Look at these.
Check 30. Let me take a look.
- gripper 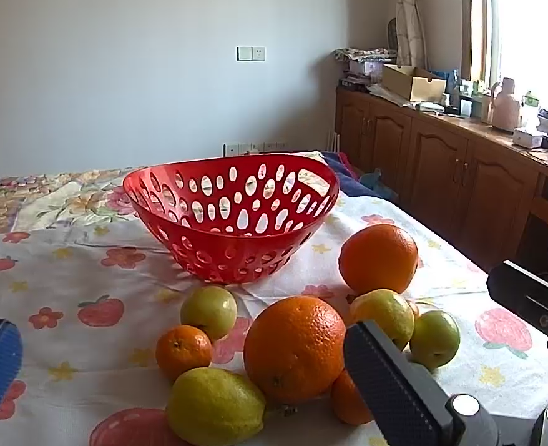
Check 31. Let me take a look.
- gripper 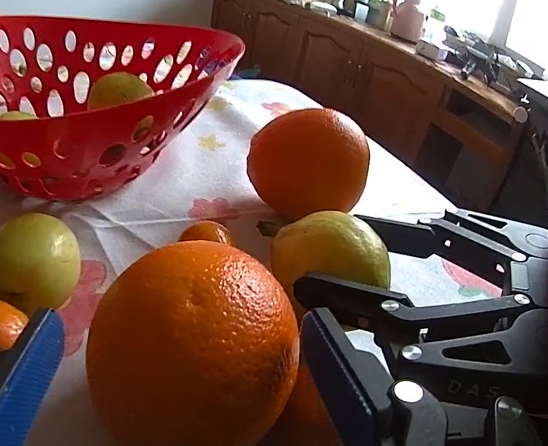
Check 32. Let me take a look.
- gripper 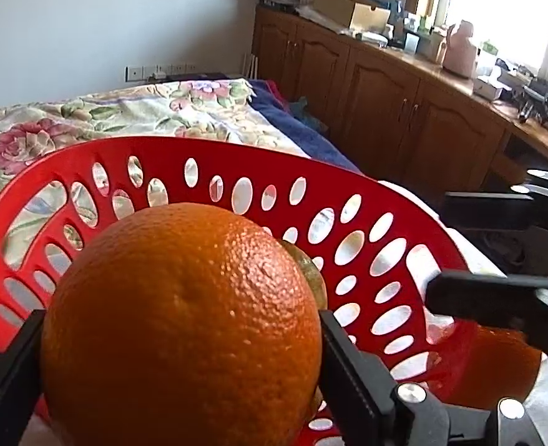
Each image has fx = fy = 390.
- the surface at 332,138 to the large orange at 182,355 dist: 6.0 feet
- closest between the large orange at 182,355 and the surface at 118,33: the large orange at 182,355
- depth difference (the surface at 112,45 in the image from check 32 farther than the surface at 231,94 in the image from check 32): 1.3 feet
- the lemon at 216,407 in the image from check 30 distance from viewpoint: 0.7 feet
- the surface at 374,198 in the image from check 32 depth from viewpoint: 0.8 feet
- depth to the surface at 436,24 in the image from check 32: 5.5 feet
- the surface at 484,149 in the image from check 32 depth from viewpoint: 3.9 feet
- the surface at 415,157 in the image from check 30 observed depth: 6.0 feet
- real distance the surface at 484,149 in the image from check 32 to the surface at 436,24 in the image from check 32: 2.9 feet
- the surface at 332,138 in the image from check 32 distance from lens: 6.0 feet
